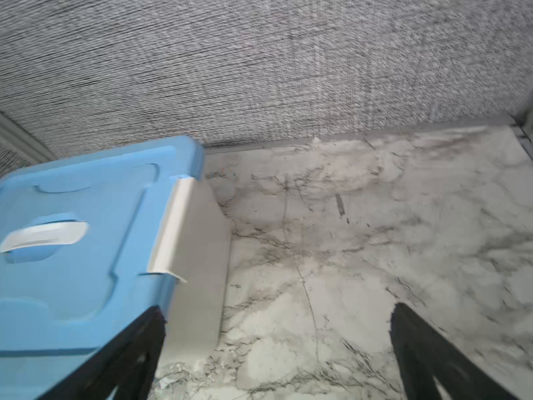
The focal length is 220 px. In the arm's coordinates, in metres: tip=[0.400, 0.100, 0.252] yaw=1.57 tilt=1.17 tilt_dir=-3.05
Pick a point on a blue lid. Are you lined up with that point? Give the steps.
Blue lid: at (48, 299)
Where the gripper would land if lowered vertically: (313, 365)
Error right in the image ≈ -0.209 m
Error up in the image ≈ 0.037 m
Image right, in the arm's axes = (cos(yaw), sin(yaw)) = (cos(1.57), sin(1.57)) = (0.001, 1.000)
Image up, in the arm's axes = (-sin(yaw), cos(yaw)) = (-1.000, 0.001)
Move = error right × image right + error up × image up = -0.209 × (0.001, 1.000) + 0.037 × (-1.000, 0.001) = (-0.037, -0.209) m
Goal = tip + move = (0.400, 0.100) + (-0.037, -0.209) = (0.363, -0.109) m
Length of the move = √((-0.037)² + (-0.209)²) = 0.212 m
Lined up (within 0.02 m)? 0.212 ≥ 0.02, so no
